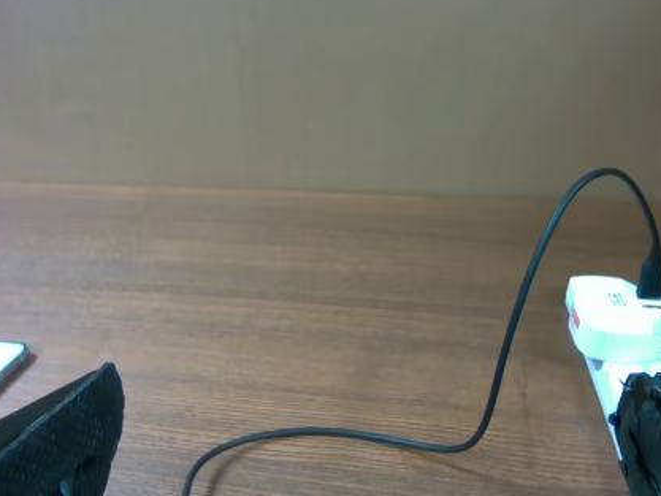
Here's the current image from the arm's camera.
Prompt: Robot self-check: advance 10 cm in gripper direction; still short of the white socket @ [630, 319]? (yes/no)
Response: yes

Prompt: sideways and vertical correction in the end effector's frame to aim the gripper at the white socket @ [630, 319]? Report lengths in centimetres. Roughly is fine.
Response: The alignment correction needed for the white socket @ [630, 319] in the gripper's frame is 16 cm right and 13 cm down.

